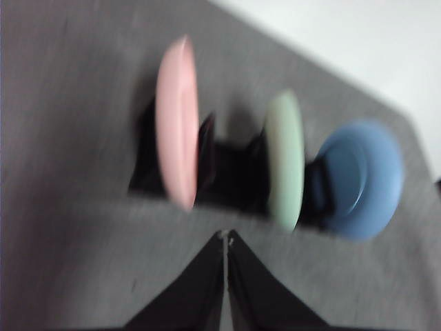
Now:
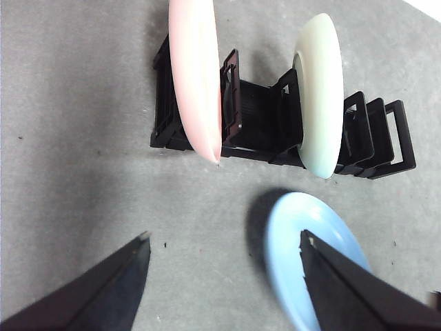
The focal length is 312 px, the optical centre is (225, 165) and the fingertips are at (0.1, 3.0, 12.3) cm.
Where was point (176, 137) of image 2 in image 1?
[154, 185]
